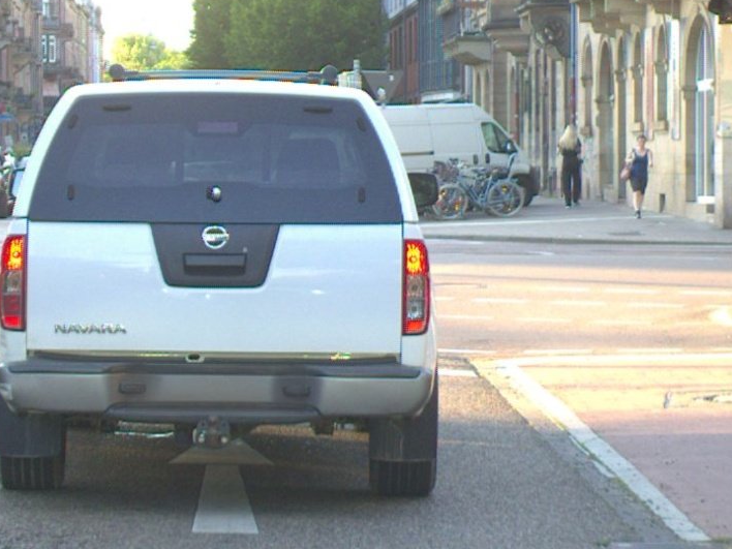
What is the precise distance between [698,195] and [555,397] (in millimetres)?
46812

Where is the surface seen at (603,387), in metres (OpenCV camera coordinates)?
(1.44, 0.67, 21.50)

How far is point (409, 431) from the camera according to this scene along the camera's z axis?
578 inches

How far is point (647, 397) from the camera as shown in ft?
67.0

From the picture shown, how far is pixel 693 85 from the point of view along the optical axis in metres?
69.2

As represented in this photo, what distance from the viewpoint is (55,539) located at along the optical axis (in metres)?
13.5

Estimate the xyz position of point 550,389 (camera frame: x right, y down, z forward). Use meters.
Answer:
(1.12, 0.69, 21.47)

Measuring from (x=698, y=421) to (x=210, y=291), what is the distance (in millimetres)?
5403

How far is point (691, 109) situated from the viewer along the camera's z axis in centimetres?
6921

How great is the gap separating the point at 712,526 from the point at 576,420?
16.5 ft

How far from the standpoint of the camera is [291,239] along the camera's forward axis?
14043mm

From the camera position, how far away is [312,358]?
14160mm

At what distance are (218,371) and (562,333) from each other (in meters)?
12.5

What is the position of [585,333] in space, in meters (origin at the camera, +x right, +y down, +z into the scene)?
(1.65, 0.44, 26.57)

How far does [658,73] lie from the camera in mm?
73788

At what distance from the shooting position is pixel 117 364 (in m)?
14.2
